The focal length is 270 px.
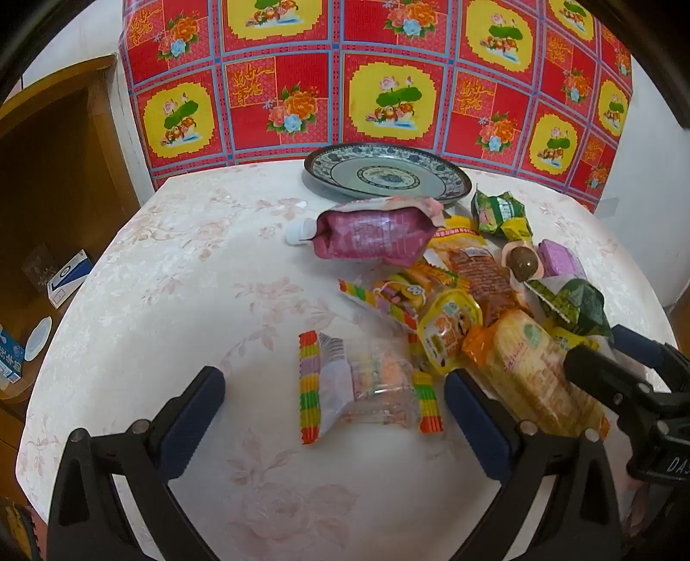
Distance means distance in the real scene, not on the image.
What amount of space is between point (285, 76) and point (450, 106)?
0.217 m

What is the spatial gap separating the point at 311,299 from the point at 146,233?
0.597ft

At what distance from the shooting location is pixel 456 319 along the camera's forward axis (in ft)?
0.370

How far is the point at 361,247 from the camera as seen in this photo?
0.125 m

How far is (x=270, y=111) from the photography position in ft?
0.900

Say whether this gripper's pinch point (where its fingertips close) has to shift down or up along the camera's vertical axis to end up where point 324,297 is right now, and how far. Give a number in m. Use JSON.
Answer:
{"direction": "up", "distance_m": 0.033}

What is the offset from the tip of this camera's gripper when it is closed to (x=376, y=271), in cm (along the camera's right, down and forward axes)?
(2.7, -4.9, 3.3)

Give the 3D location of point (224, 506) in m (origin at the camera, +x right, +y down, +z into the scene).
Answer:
(-0.044, 0.086, 0.074)

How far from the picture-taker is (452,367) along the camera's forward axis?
11.1cm

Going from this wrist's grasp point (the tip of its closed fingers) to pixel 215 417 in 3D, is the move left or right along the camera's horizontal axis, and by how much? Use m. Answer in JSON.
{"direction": "left", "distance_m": 0.053}

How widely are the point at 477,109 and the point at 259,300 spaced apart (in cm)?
37.3

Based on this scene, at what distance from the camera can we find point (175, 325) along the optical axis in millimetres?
133

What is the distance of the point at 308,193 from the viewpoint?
0.234m

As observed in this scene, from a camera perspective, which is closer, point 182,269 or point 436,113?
point 182,269

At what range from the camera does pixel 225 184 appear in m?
0.259

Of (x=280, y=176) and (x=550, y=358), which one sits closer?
(x=550, y=358)

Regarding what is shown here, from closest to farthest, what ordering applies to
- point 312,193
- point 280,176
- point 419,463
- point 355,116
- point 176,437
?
1. point 176,437
2. point 419,463
3. point 312,193
4. point 280,176
5. point 355,116

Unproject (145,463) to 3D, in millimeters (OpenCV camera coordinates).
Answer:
(-50, 45, 46)

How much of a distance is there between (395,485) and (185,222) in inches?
9.70

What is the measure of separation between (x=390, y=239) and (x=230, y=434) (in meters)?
0.112

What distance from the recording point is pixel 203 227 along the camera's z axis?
0.200 metres

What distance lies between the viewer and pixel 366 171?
27.0 cm

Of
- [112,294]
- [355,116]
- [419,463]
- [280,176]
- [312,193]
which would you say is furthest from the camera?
[355,116]

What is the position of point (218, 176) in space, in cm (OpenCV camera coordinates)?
(-14.0, -14.2, 27.6)

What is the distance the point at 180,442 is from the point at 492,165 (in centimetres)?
46.6

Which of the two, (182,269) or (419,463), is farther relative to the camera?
(182,269)

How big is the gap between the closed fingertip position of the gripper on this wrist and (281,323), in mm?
34
